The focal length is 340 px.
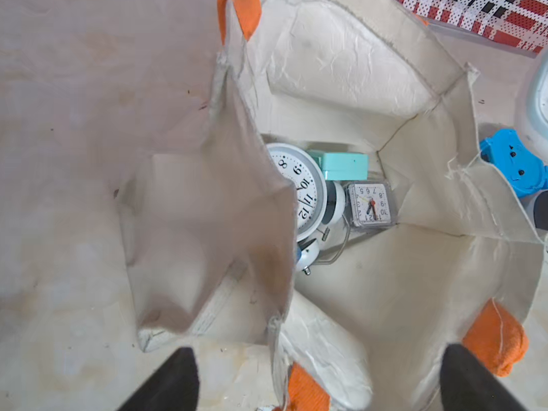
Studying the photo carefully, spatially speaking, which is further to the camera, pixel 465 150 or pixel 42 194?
pixel 42 194

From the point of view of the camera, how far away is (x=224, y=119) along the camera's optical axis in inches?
8.02

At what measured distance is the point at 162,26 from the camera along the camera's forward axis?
1.524 ft

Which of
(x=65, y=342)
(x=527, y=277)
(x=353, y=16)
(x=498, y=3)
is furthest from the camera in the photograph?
(x=498, y=3)

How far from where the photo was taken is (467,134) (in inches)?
9.61

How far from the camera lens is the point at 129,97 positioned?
422 mm

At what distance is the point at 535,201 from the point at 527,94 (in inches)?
11.31

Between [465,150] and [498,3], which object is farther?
[498,3]

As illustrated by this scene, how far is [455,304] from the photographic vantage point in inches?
10.74

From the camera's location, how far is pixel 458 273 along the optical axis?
285 mm

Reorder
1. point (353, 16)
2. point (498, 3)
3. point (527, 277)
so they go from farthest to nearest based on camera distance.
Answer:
point (498, 3) > point (353, 16) > point (527, 277)

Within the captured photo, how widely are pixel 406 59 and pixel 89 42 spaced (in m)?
0.38

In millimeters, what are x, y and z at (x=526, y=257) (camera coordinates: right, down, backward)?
(187, 36, -235)

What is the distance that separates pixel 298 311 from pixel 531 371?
381 mm

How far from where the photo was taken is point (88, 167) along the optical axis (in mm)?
387

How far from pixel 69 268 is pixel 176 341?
119 millimetres

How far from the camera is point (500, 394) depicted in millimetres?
72

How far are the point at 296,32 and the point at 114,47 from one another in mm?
260

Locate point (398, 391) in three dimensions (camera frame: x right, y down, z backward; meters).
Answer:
(0.097, 0.133, -0.266)

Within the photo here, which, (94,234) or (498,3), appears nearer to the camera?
(94,234)

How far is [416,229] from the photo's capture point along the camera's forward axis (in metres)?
0.40

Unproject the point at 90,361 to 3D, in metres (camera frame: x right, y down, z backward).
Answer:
(-0.157, 0.126, -0.338)

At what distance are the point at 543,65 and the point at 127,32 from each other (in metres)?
0.46
